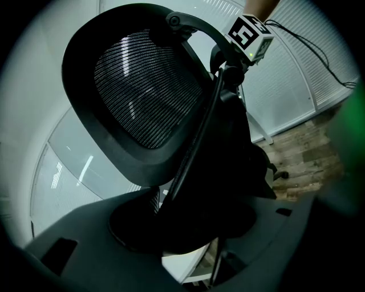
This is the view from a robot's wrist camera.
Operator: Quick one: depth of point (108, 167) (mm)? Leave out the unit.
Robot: 635
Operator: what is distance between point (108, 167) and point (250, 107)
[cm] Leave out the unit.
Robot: 141.3
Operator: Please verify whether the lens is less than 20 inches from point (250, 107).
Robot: no
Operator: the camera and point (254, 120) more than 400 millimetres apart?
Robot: yes
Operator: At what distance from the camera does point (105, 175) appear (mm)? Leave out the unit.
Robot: 603
